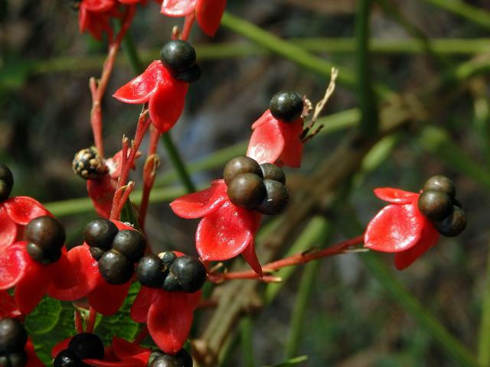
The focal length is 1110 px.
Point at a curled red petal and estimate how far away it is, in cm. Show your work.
Location: (171, 319)
Endpoints: (161, 349), (181, 292)
Apparent size = sqrt((181 - 161)^2 + (349 - 292)^2) = 60 px
True size ≈ 1.1 cm
Depth = focal length * true size / apparent size = 1110 * 1.1 / 60 = 20.4 cm
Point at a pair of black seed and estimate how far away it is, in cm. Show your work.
Location: (171, 272)
Endpoints: (136, 268), (205, 276)
Apparent size = sqrt((205 - 136)^2 + (276 - 268)^2) = 69 px
True size ≈ 1.2 cm
Depth = focal length * true size / apparent size = 1110 * 1.2 / 69 = 19.3 cm
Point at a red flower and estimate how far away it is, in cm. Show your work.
Location: (220, 225)
Endpoints: (190, 193), (261, 273)
Apparent size = sqrt((261 - 190)^2 + (273 - 193)^2) = 107 px
True size ≈ 2.0 cm
Depth = focal length * true size / apparent size = 1110 * 2.0 / 107 = 20.7 cm
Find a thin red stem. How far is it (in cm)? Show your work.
Location: (288, 261)
Endpoints: (211, 280), (363, 239)
Apparent size = sqrt((363 - 211)^2 + (280 - 239)^2) = 157 px
True size ≈ 3.0 cm
Depth = focal length * true size / apparent size = 1110 * 3.0 / 157 = 21.2 cm
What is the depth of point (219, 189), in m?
0.208
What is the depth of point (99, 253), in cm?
19.4
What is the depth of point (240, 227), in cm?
20.3
